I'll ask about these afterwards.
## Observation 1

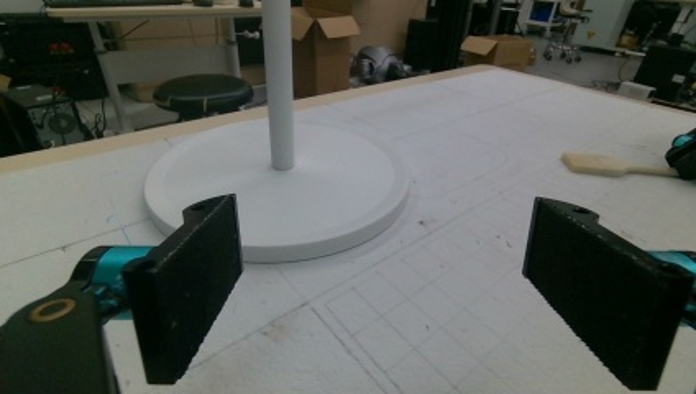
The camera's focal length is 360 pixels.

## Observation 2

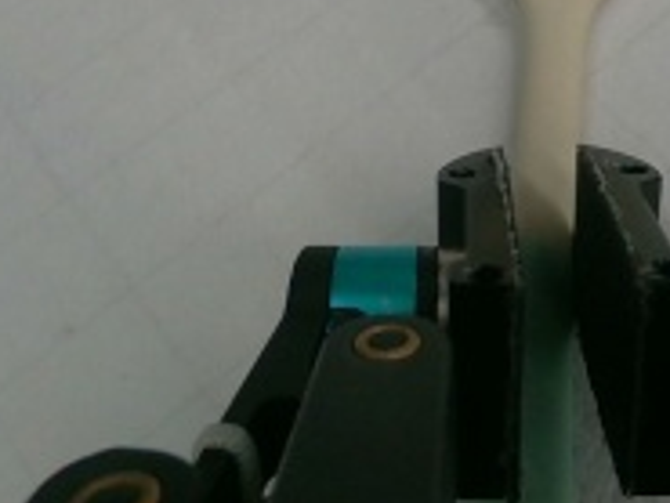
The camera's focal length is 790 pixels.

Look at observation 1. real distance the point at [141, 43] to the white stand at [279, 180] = 2016 millimeters
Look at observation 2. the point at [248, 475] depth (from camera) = 69 millimeters
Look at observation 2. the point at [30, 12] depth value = 139 millimeters
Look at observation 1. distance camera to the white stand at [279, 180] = 277 millimeters
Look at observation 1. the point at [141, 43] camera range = 1834 millimeters
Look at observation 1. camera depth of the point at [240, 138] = 338 millimeters
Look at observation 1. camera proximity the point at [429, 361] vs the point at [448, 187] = the point at [429, 361]
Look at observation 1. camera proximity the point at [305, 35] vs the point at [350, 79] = the point at [305, 35]
